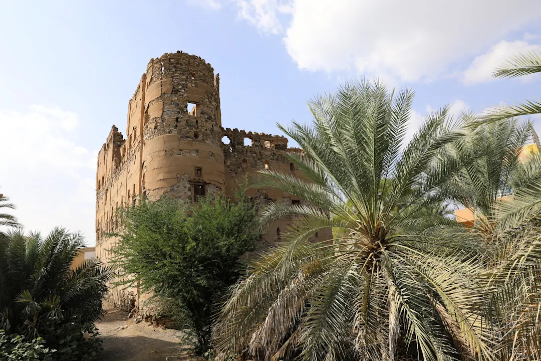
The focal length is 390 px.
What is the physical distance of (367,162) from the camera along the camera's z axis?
7.56m

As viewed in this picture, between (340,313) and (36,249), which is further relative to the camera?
(36,249)

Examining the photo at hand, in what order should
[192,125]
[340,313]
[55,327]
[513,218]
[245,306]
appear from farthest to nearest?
[192,125] → [55,327] → [245,306] → [340,313] → [513,218]

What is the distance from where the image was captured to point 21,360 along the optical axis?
26.3ft

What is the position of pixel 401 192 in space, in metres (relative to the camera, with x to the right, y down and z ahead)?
(2.60, 0.24, 7.70)

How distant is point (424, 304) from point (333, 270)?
1.80 meters

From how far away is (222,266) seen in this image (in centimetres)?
1071

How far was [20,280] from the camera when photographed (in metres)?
9.97

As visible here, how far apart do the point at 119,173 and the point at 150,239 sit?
502 inches

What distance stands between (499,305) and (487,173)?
19.0ft

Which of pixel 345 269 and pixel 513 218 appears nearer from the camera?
pixel 513 218

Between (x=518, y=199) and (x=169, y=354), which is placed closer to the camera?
(x=518, y=199)

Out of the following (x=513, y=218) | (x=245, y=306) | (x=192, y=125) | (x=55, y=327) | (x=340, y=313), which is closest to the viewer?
(x=513, y=218)

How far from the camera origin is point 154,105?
16.5m

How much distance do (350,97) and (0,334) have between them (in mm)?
9124

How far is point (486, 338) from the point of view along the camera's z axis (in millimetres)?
5148

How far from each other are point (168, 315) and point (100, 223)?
17.2 m

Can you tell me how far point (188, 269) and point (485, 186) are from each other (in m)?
7.66

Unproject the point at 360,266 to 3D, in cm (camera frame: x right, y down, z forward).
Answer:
(176, 168, 759)

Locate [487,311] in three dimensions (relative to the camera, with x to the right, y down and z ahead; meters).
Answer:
(2.42, 1.45, 4.35)

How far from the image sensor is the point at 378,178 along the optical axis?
7.54 meters

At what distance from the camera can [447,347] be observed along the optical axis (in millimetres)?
5656

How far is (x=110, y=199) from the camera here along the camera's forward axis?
23.8m
